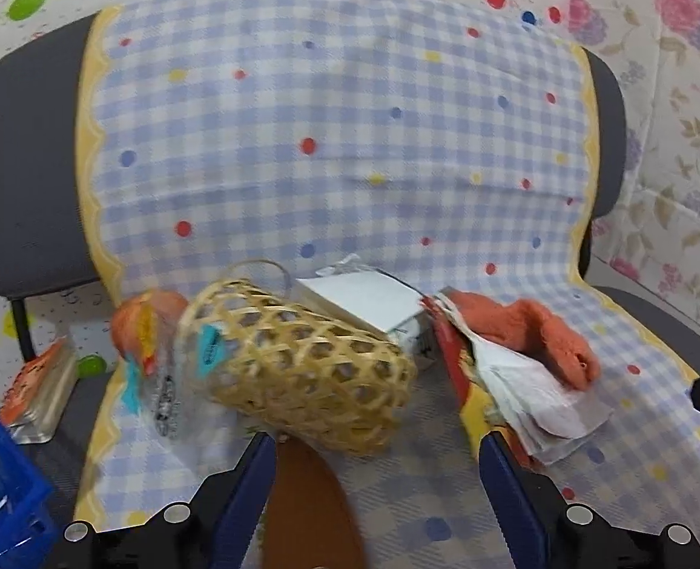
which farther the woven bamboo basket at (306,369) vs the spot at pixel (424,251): spot at pixel (424,251)
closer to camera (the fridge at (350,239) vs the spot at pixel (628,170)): Not in this picture
